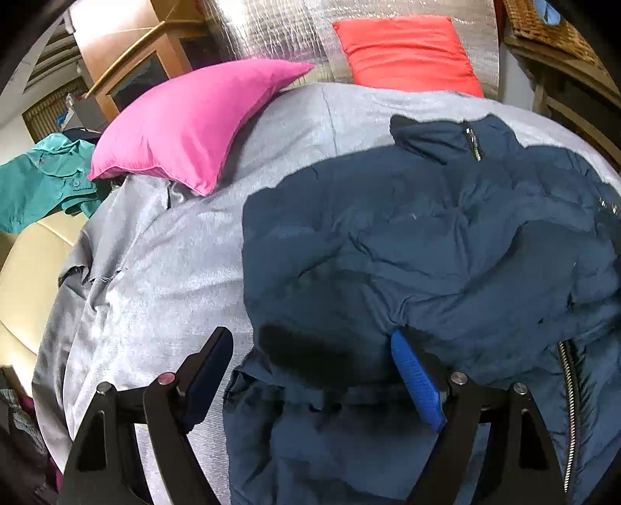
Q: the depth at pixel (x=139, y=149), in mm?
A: 260
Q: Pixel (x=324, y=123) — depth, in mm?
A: 353
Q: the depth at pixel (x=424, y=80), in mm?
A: 435
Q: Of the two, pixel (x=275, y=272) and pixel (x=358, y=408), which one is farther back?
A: pixel (x=275, y=272)
